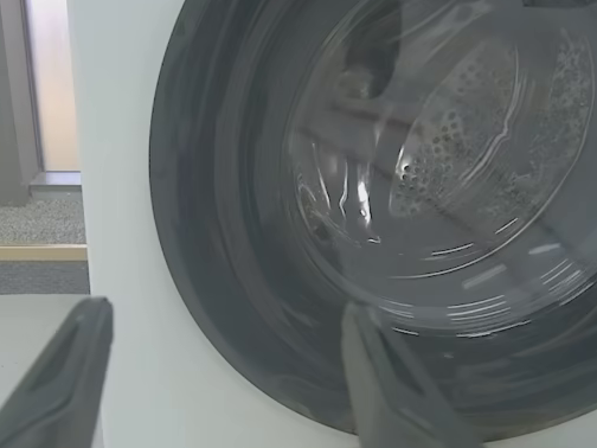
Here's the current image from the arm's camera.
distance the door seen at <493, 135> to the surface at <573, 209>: 9.6 centimeters
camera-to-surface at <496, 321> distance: 50.9 centimeters
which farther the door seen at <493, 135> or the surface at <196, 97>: The door seen at <493, 135>
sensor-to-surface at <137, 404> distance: 50.9 centimeters
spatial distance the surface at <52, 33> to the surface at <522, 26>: 99.6 centimeters
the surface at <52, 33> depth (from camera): 114.8 centimeters
